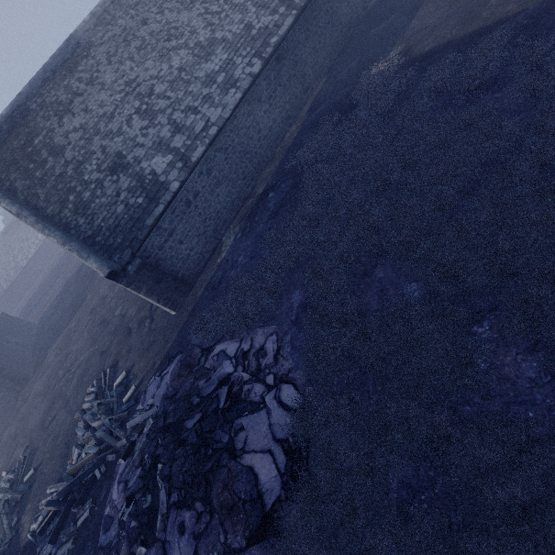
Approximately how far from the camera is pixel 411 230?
684cm

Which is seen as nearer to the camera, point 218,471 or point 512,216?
point 512,216

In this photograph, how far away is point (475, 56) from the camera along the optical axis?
27.8ft

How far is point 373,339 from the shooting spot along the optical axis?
19.2 ft

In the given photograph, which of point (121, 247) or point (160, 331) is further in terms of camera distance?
point (160, 331)

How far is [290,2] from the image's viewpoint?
14444 mm

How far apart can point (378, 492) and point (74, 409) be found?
52.4ft

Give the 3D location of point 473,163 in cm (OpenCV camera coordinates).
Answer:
(448, -258, 670)

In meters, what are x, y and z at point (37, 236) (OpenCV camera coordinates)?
(-48.03, -8.16, 59.33)

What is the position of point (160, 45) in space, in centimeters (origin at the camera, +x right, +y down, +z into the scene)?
(-551, -1088, 1409)

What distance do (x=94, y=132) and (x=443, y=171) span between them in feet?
45.8

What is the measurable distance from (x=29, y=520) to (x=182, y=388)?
10.2 meters

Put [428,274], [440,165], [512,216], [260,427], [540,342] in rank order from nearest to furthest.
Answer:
[540,342]
[512,216]
[428,274]
[260,427]
[440,165]

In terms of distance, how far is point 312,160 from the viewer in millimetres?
11773

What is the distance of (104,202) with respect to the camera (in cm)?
1227

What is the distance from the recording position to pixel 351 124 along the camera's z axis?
36.2 ft

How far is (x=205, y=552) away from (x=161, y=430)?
10.4ft

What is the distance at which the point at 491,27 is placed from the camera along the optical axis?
30.3ft

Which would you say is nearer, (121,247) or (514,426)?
(514,426)

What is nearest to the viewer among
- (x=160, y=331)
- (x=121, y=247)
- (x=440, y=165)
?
(x=440, y=165)

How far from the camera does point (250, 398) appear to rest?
7.56 metres

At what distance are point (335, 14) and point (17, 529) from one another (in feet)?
93.4

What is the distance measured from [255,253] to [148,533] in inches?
341
